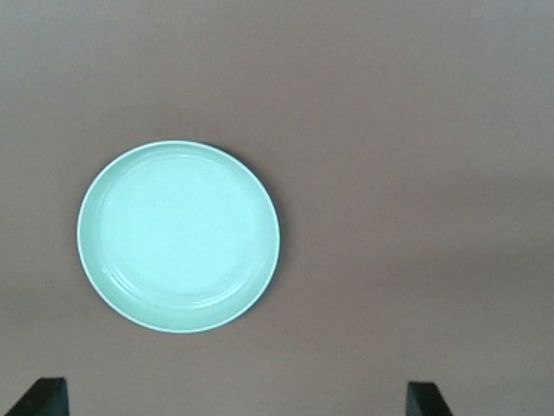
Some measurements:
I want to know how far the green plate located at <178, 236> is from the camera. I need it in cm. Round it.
59 centimeters.
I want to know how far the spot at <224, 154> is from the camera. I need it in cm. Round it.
55 centimeters.
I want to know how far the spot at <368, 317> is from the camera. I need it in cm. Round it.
61 centimeters.
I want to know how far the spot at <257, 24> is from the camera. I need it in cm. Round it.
54 centimeters.
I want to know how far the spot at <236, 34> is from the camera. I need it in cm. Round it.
54 centimeters.
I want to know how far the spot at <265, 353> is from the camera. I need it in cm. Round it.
63 centimeters.
